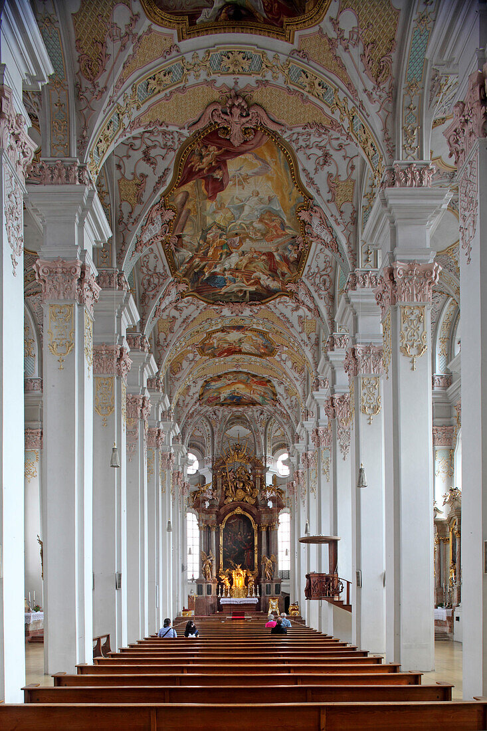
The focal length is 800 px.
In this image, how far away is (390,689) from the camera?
342 inches

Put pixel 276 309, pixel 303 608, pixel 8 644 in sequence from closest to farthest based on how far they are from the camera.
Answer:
pixel 8 644 → pixel 276 309 → pixel 303 608

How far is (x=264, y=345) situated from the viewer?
109ft

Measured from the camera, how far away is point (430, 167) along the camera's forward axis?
42.9 feet

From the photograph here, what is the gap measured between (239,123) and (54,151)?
4785 millimetres

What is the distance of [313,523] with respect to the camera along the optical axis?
101 ft

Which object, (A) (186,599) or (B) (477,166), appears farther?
(A) (186,599)

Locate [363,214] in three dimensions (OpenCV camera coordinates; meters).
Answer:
(2.65, -3.33, 17.69)

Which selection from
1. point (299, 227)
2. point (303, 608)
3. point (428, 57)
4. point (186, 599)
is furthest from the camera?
point (186, 599)

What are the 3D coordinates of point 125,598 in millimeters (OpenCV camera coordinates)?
(-2474, 4873, 16719)

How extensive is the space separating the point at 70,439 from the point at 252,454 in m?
40.7

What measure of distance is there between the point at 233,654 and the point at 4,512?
703 centimetres

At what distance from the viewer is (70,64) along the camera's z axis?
12828 millimetres

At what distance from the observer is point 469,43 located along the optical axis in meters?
8.68

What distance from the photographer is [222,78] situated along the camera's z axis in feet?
49.4

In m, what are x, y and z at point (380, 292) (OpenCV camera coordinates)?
(2.31, -1.24, 13.46)

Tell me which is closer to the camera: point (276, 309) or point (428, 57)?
point (428, 57)

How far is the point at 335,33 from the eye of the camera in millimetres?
13102

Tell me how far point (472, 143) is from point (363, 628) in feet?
34.7

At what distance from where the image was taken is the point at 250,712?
7.55 metres

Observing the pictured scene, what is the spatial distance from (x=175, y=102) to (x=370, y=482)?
872 centimetres

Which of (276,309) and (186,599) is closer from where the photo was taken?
(276,309)

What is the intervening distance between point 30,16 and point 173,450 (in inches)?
1226
